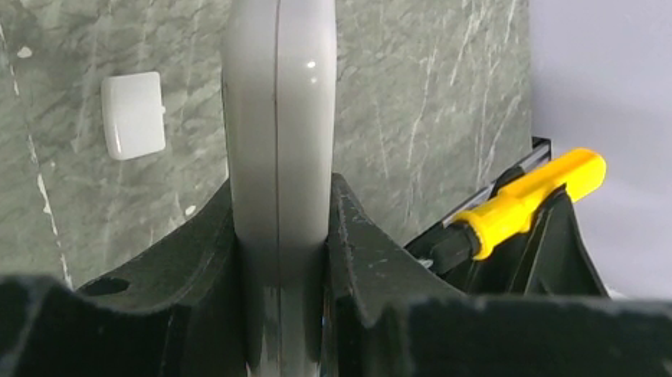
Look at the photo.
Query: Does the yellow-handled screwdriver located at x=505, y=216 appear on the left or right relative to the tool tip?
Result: Right, that's it.
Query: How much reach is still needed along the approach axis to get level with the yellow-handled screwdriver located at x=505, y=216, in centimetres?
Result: Looks like 2.4 cm.
